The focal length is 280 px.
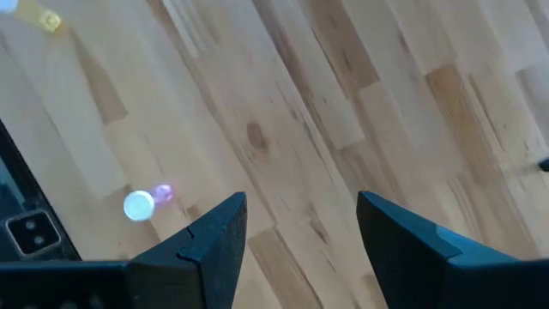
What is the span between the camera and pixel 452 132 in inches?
12.35

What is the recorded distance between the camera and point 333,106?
0.311m

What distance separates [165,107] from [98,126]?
0.079 meters

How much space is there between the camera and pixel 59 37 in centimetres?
30.4

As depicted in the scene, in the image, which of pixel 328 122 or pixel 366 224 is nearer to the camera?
pixel 366 224

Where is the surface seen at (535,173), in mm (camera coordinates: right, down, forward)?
(297, 21, 319)

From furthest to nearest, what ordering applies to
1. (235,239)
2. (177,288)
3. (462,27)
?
(462,27)
(235,239)
(177,288)

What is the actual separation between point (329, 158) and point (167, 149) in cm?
18.4

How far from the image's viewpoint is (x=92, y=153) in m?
0.313

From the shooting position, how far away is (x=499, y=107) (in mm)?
312

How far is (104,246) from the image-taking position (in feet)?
1.051

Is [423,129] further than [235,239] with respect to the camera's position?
Yes

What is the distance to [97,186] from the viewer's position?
1.035ft

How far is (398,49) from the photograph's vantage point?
1.004 ft

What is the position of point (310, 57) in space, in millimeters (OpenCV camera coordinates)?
(33, -109, 306)

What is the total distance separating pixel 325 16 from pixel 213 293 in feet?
1.012

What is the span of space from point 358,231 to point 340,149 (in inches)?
3.83

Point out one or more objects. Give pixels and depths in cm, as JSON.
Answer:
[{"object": "pink bottle", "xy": [141, 204], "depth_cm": 25.6}]
